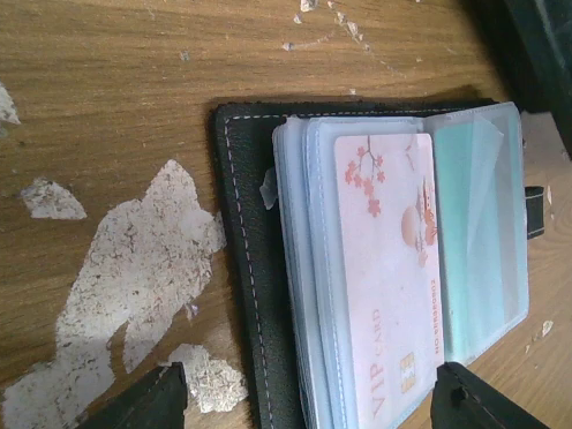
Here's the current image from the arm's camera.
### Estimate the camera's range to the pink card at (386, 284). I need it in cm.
13.0 centimetres, roughly.

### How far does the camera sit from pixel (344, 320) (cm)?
11.6 centimetres, roughly.

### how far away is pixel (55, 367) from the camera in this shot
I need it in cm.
Around 8.2 centimetres.

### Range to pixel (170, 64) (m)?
Somewhere near 0.097 metres.

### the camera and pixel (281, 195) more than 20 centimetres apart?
no

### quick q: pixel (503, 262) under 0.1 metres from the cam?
no

